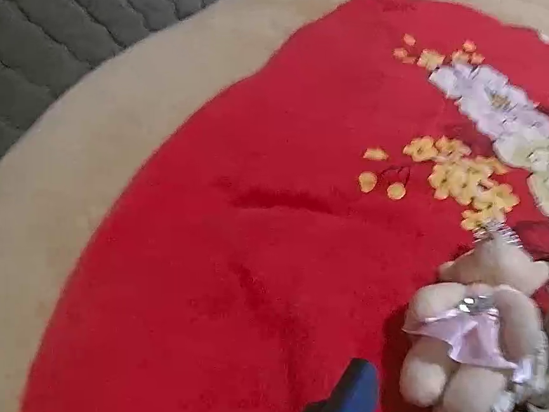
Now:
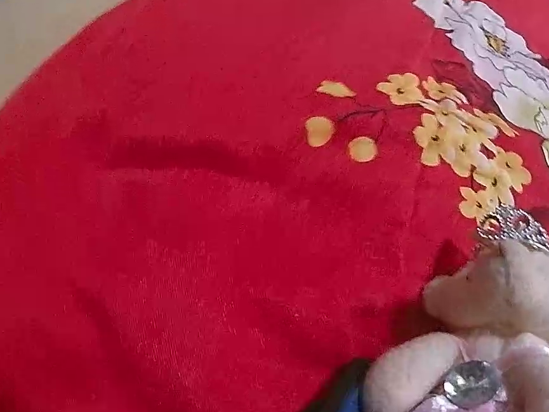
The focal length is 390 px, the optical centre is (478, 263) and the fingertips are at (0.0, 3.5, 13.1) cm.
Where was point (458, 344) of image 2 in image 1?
[463, 288]
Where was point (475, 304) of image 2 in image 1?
[472, 270]
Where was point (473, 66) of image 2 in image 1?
[477, 124]
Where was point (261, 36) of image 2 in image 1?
[321, 120]
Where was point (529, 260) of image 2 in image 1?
[507, 249]
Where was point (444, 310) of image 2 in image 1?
[453, 274]
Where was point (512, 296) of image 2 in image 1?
[496, 267]
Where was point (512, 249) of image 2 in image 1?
[495, 242]
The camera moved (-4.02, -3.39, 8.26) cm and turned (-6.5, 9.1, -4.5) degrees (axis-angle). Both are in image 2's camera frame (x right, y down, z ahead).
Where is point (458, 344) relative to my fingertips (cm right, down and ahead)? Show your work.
Match in image 1: (463, 288)
Lens distortion: small
With the camera's turn undone = (463, 288) rotated by (6.5, -9.1, 4.5) degrees = (400, 240)
Shift in y = 240 − 344 = -104 px
Pixels from centre = 240 − 263 = -23 px
Depth = (focal length × move down − pixels from centre × move ahead) / shift = (390 × (-3.39) − (-23) × 8.26) / (-104) = (-1322.1 − (-189.98)) / (-104) = -1132.12 / (-104) = 10.9 cm
Right of the camera = (x − centre x) × depth / focal length = (458 − 478) × 10.9 / 390 = -0.6 cm
Down from the camera = (y − centre y) × depth / focal length = (344 − 263) × 10.9 / 390 = 2.3 cm
Offset = (right, down, depth) − fingertips = (-0.6, 2.3, 10.9) − (0.0, 3.5, 13.1) = (-0.6, -1.2, -2.2) cm
Would the fingertips close on that exact spot? maybe
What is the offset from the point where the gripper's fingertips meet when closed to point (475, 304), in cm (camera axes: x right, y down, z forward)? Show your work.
Match in image 1: (472, 270)
Lens distortion: small
With the camera's turn undone = (472, 270) rotated by (6.5, -9.1, 4.5) degrees = (410, 222)
Shift in y = 222 − 304 = -82 px
Pixels from centre = 222 − 263 = -41 px
Depth = (focal length × move down − pixels from centre × move ahead) / shift = (390 × (-3.39) − (-41) × 8.26) / (-82) = (-1322.1 − (-338.66)) / (-82) = -983.44 / (-82) = 12.0 cm
Right of the camera = (x − centre x) × depth / focal length = (475 − 478) × 12.0 / 390 = -0.1 cm
Down from the camera = (y − centre y) × depth / focal length = (304 − 263) × 12.0 / 390 = 1.3 cm
Offset = (right, down, depth) − fingertips = (-0.1, 1.3, 12.0) − (0.0, 3.5, 13.1) = (-0.1, -2.2, -1.1) cm
Would the fingertips close on that exact spot? no
